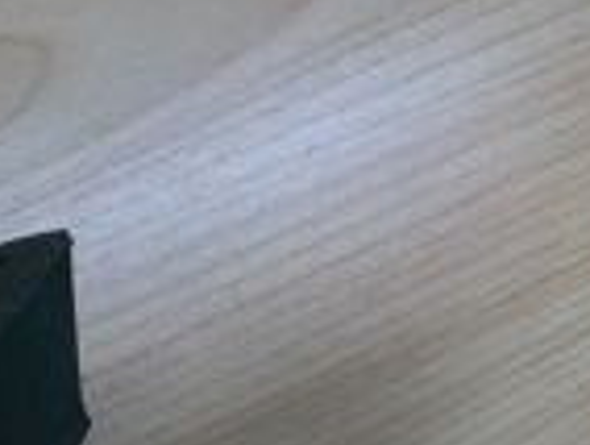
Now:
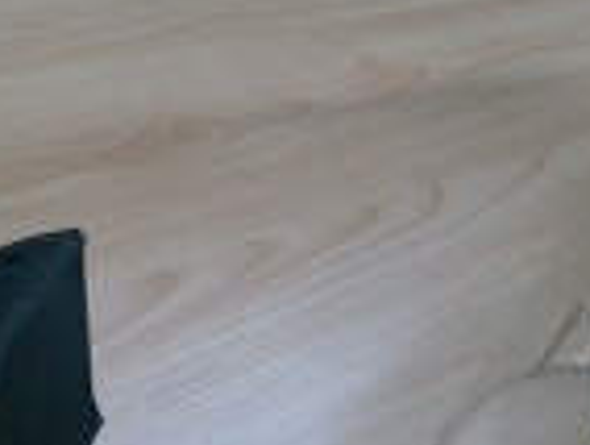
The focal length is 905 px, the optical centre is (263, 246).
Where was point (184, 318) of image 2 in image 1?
[338, 52]
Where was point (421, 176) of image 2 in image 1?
out of view
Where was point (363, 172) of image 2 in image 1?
out of view
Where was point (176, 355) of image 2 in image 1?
[323, 125]
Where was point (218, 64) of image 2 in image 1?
out of view
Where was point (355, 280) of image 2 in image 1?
out of view
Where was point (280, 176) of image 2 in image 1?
out of view
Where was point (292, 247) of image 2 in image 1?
out of view
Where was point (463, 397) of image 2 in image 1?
out of view
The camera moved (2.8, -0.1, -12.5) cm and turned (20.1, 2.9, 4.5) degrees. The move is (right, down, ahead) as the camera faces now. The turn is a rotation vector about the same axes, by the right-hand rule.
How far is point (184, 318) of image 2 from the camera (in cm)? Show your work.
In image 1: (338, 52)
Lens distortion: small
With the camera's turn undone = (338, 52) rotated by (-20.1, -2.9, -4.5) degrees = (288, 370)
Shift in x = 288 - 184 = 104 px
Pixels from centre = 288 - 263 = 25 px
Depth = (focal length * move right - pixels from centre * move ahead) / shift = (905 * 2.8 - 25 * (-12.5)) / 104 = (2534 - (-312.5)) / 104 = 2846.5 / 104 = 27.4 cm
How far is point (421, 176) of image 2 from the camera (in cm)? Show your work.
In image 1: out of view, so can't triangulate
Estimated depth: about 35.2 cm
